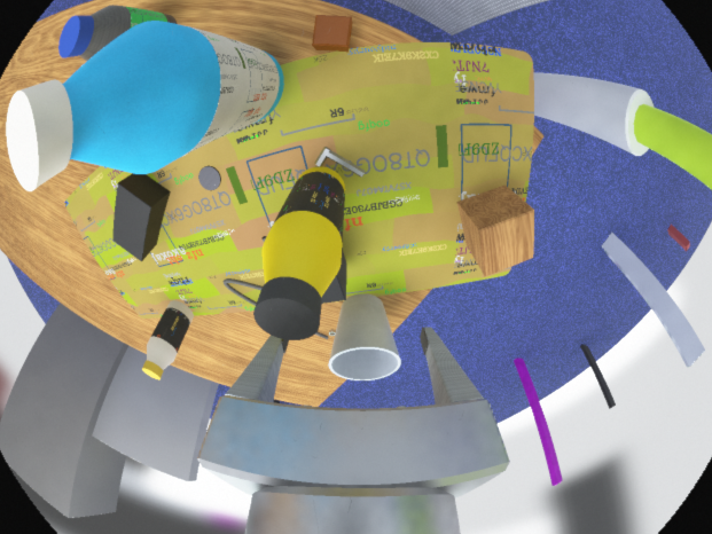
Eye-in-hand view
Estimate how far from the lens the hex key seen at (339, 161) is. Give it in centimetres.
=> 19.7
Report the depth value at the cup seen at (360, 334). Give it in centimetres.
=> 24.8
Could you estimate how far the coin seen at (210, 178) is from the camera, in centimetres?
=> 20.3
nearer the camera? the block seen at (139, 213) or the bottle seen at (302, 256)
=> bottle
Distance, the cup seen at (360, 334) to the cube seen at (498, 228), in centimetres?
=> 16.4
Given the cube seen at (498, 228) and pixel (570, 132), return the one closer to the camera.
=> cube seen at (498, 228)
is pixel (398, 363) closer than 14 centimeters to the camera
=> No.
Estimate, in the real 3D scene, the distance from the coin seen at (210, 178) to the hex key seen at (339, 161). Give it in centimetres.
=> 12.7
